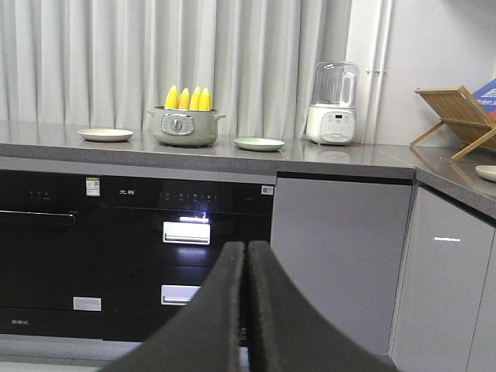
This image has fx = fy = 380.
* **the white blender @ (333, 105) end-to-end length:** 0.4 m
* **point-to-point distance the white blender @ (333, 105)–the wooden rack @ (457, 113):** 0.5 m
